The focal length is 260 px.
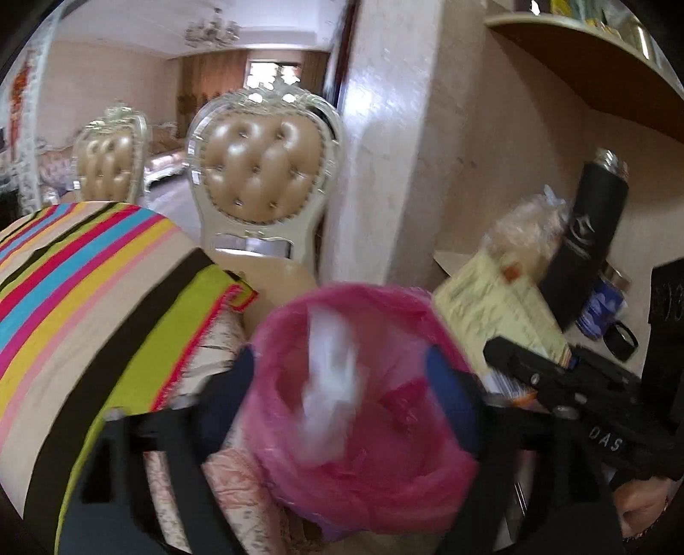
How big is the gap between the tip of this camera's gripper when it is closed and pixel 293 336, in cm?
9.0

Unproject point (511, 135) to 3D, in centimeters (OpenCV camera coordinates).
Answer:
(23.4, -20.2, 26.6)

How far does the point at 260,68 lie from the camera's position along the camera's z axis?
361.0cm

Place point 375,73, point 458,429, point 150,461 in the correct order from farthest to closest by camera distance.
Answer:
point 375,73
point 150,461
point 458,429

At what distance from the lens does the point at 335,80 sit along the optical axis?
1702 millimetres

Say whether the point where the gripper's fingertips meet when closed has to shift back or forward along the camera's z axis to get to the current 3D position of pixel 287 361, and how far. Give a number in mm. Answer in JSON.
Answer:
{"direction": "forward", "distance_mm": 56}

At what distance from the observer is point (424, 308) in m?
0.264

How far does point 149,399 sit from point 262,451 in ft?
0.322

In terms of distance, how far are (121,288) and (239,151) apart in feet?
2.169

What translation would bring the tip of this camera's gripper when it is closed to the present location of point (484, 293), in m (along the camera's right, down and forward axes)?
(0.087, -0.027, 0.014)

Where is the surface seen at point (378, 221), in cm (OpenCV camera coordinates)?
(6.6, -10.8, 46.6)

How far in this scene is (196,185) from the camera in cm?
76.5

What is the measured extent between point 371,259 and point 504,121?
342mm

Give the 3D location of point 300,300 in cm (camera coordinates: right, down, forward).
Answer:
(-3.6, 1.7, 22.8)

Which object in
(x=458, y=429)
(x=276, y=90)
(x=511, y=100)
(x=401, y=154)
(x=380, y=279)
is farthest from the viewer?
(x=276, y=90)

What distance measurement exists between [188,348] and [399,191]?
336 mm

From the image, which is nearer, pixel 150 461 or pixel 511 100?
pixel 150 461

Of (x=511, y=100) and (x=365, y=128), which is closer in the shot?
(x=511, y=100)

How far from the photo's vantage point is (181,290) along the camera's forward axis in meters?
0.245

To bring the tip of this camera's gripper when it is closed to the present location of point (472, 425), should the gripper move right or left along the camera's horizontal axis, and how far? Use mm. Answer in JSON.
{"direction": "right", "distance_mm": 44}

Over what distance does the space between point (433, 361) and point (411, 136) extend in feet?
1.072

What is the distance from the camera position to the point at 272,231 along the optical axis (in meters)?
0.877

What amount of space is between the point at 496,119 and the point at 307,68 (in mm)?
5056

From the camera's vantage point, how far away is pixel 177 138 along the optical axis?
4055mm

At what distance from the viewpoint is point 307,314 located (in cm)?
22.9

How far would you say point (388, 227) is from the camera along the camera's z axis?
0.411m

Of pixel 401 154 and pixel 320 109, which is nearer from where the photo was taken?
pixel 401 154
